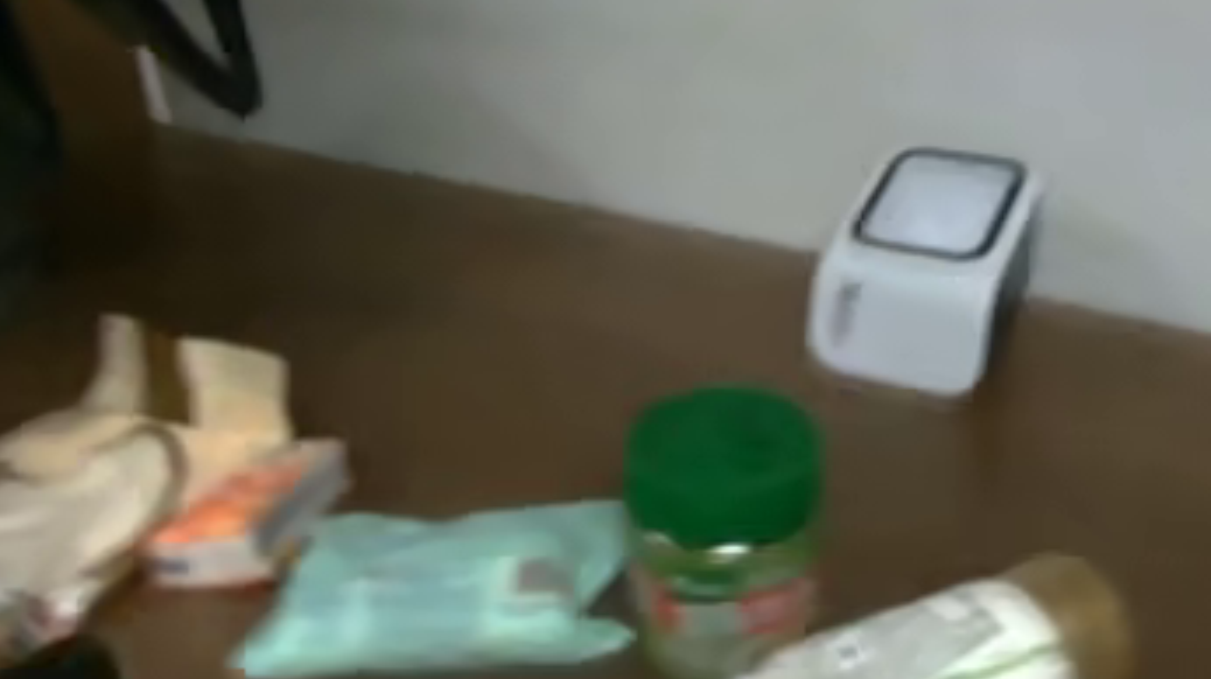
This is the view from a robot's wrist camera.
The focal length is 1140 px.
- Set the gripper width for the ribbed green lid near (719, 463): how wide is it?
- 6.1 cm
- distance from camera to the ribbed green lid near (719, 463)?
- 36.0 cm
